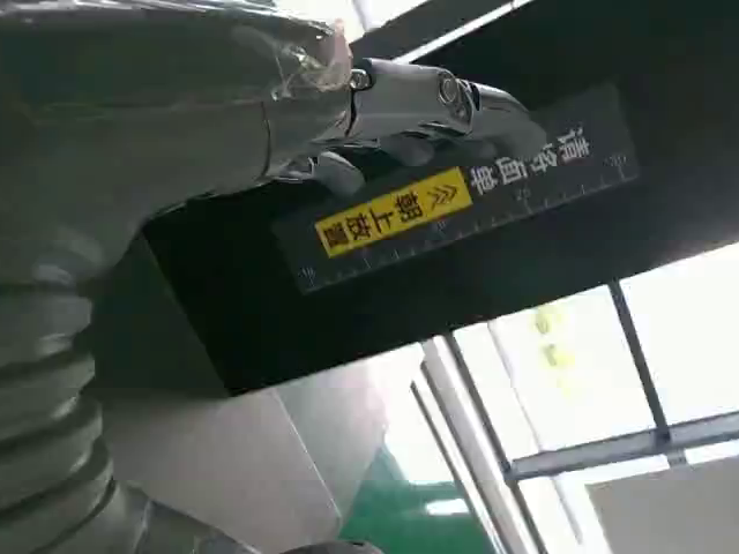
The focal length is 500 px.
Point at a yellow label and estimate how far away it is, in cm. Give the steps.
Location: (433, 196)
Edges: (321, 240), (466, 185)
Size in pixels = √((466 - 321)² + (240 - 185)²) = 155 px
Real size ≈ 9.6 cm
Distance from the camera = focal length · real size / size in pixels = 500 · 9.6 / 155 = 31.0 cm
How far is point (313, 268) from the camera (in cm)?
32.0
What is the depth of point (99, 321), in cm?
29.4
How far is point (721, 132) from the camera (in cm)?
24.4
